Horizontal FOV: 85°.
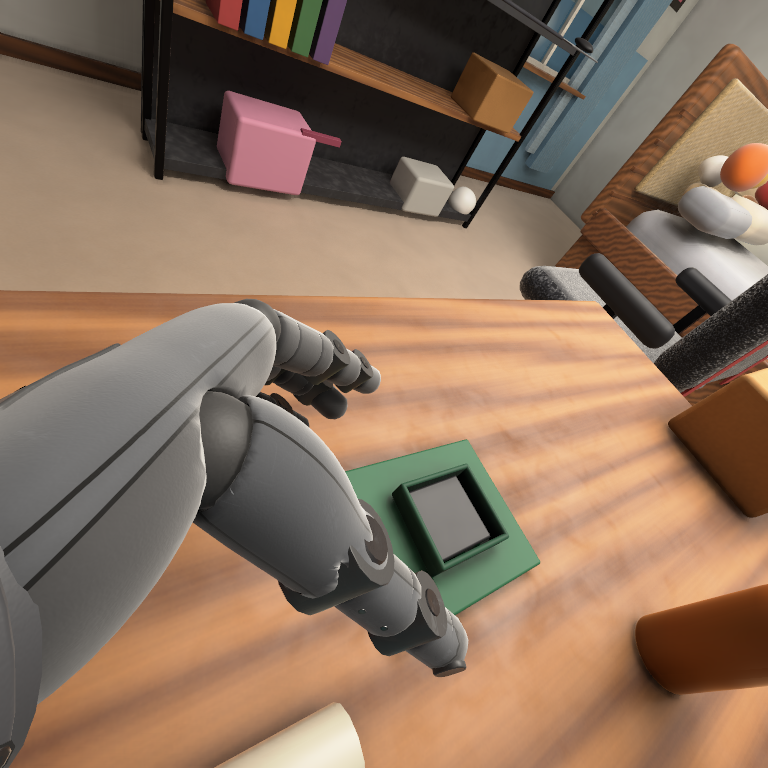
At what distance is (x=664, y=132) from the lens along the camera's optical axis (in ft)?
7.134

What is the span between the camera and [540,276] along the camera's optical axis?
4.558ft

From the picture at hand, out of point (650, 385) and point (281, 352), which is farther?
point (650, 385)

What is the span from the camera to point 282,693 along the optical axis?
0.690ft

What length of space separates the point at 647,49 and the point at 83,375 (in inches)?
188.49

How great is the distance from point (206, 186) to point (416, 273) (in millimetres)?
1087

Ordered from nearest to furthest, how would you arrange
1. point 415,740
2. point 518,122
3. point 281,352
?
point 281,352 → point 415,740 → point 518,122

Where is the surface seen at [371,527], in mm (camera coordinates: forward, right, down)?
(109, -3, 37)

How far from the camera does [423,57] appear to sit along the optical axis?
217.9cm

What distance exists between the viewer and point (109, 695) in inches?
7.24

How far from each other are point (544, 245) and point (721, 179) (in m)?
1.284

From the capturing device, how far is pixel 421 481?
29.1 centimetres

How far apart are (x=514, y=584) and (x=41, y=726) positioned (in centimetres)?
27.2

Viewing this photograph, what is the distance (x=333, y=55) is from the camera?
5.926 ft

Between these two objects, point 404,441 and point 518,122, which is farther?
point 518,122

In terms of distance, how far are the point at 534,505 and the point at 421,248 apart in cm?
226.6

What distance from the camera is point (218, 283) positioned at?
61.82 inches

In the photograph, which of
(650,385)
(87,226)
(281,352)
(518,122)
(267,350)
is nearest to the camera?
(267,350)

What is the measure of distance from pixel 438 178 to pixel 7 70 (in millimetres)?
2079

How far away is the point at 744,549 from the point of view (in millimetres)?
459

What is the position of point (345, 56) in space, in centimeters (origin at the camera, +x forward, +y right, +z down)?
(188.1, -17.3, -147.5)

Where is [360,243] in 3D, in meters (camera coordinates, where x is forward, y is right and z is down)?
(2.185, -0.123, -0.735)

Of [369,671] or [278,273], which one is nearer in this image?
[369,671]
